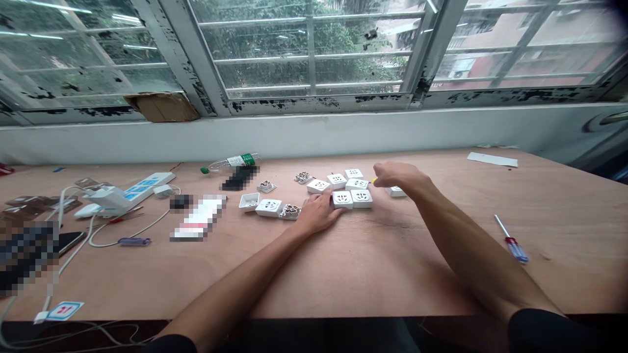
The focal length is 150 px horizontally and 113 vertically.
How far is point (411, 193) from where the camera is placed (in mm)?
249

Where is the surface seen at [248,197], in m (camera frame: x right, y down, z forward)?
(-0.189, 0.079, 0.445)

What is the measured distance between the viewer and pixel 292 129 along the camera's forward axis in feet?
2.009

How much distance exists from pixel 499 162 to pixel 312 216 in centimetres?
73.1

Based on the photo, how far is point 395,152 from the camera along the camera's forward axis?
0.720 m

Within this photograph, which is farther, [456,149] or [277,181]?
[456,149]

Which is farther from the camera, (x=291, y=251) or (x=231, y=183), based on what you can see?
(x=231, y=183)

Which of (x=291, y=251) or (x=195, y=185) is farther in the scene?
(x=195, y=185)

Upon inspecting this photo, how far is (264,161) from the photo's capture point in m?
0.686

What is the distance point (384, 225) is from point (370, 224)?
0.031 m

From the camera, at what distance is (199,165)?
0.690 meters

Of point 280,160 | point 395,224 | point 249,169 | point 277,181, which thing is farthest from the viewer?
point 280,160

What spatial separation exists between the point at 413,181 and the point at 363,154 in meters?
0.489

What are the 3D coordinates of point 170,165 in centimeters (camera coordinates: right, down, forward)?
(-64.4, -7.0, 69.3)

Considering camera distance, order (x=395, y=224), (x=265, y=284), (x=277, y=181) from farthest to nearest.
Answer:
(x=277, y=181), (x=395, y=224), (x=265, y=284)

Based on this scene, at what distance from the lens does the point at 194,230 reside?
379 mm

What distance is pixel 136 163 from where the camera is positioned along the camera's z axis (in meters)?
0.723

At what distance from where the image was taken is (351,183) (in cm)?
45.7

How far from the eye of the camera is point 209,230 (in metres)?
0.387

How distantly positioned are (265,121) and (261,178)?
297 mm

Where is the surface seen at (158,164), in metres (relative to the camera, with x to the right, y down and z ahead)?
(-0.708, -0.074, 0.703)

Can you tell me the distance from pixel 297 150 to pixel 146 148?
0.658 m

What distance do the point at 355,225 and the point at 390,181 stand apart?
164mm
